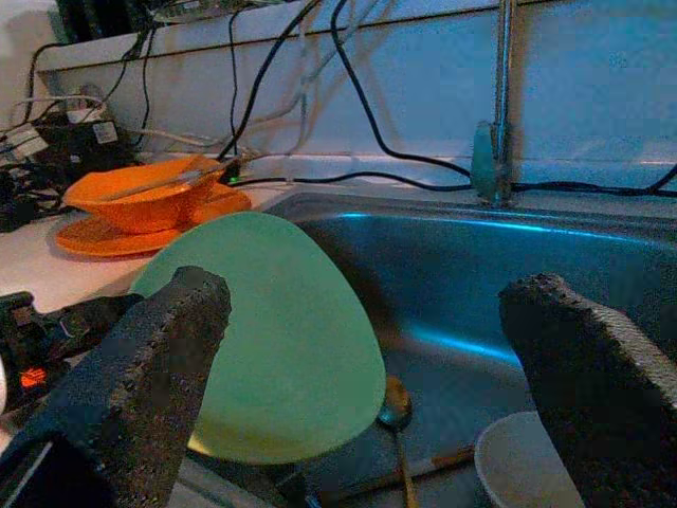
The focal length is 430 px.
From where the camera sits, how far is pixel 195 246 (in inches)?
14.55

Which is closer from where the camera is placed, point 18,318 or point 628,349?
point 628,349

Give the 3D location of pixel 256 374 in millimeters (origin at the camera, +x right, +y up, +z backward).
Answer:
(-61, -98, -328)

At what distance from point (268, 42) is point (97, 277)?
35.7 cm

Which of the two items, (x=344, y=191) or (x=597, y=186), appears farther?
(x=344, y=191)

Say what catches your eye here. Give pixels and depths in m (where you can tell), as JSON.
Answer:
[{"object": "white bowl", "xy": [524, 466]}, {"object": "spoon", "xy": [396, 407], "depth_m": 0.429}, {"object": "green plate", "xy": [275, 327], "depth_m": 0.366}]

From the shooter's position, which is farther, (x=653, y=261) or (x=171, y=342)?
(x=653, y=261)

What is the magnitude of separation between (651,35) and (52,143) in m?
0.834

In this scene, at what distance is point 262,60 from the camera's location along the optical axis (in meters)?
0.566

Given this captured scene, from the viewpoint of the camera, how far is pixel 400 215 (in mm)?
472

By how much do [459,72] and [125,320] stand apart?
0.469m

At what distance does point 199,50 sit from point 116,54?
204 mm

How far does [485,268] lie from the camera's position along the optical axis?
1.448ft

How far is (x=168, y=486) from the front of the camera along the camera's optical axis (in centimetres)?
7.2

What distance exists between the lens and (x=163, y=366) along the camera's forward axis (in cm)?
6.8

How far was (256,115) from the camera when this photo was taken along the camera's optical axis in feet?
2.014

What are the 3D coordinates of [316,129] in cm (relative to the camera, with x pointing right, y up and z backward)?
(-2.5, 16.6, -58.7)

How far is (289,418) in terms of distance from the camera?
1.031 ft
